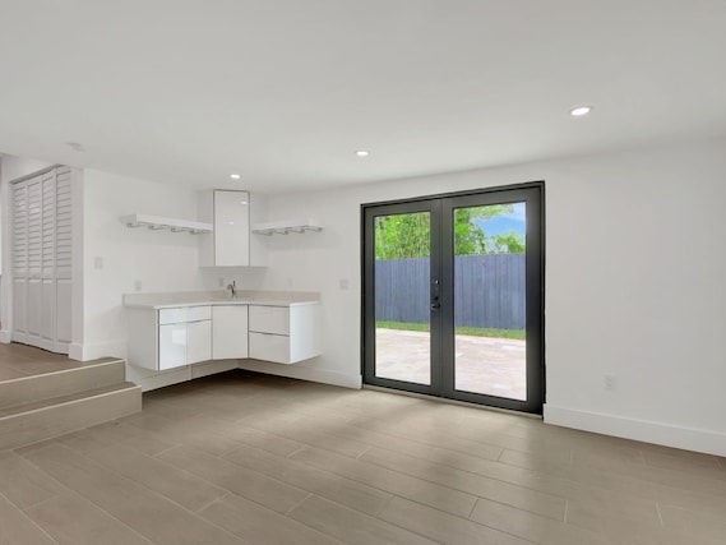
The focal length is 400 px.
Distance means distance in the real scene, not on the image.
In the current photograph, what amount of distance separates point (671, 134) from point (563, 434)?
240 cm

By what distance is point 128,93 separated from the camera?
2.19 m

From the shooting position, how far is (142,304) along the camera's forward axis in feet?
13.2

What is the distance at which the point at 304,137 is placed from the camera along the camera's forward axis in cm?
293

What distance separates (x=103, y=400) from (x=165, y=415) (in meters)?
0.53

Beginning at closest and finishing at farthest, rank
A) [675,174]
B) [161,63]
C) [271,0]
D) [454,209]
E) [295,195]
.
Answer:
[271,0] → [161,63] → [675,174] → [454,209] → [295,195]

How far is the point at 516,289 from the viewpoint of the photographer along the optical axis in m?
3.78

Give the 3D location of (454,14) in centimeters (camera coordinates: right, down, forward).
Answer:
(36, -101, 157)

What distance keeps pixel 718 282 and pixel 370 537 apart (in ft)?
9.95

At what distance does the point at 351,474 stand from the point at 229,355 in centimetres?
250

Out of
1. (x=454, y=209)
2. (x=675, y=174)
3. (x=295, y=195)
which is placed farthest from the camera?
(x=295, y=195)

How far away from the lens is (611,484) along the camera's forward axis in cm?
252

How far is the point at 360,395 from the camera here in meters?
4.31

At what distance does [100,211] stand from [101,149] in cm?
98

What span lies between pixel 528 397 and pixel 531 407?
0.09 m

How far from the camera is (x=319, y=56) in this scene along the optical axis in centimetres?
185

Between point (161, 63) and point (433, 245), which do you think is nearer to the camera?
point (161, 63)

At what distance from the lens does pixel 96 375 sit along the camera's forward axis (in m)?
3.63

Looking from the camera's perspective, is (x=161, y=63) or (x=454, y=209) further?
(x=454, y=209)

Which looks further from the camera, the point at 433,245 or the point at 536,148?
the point at 433,245

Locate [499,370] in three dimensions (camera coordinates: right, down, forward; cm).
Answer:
(132, 95, 390)

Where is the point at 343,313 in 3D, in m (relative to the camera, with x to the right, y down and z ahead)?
(-0.23, 0.48, 4.64)

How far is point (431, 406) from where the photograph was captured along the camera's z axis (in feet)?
12.9
